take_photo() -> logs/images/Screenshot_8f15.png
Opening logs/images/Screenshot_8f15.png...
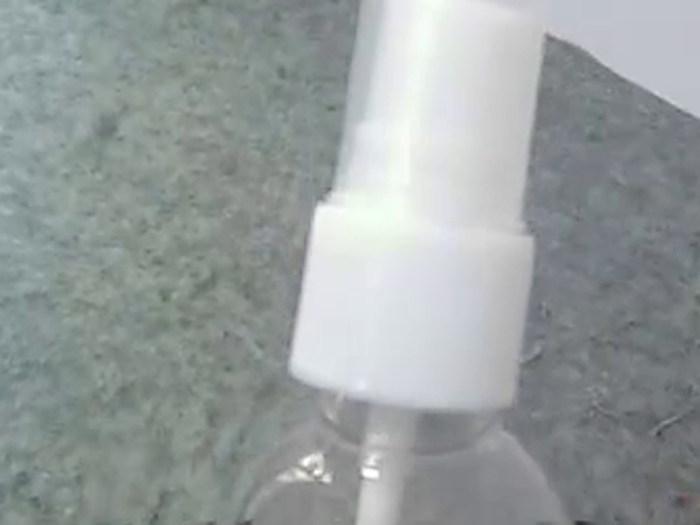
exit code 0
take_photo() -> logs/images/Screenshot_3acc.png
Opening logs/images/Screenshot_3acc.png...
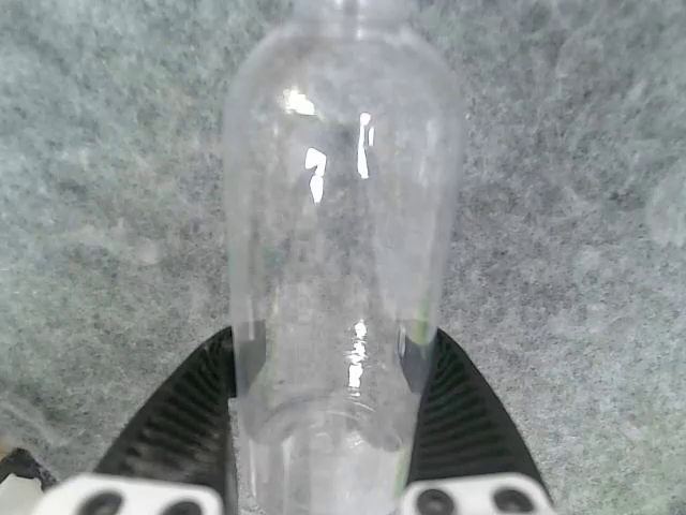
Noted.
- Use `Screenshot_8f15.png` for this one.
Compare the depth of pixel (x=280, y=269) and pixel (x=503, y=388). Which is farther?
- Pixel (x=280, y=269).
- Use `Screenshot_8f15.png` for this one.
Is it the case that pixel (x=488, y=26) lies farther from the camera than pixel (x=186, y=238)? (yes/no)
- No.
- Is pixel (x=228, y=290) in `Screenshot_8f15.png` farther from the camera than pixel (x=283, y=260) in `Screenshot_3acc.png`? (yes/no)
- Yes.
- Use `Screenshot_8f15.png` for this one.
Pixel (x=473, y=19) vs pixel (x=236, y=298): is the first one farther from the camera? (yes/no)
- No.
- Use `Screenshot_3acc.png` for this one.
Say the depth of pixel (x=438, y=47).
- 129 millimetres.
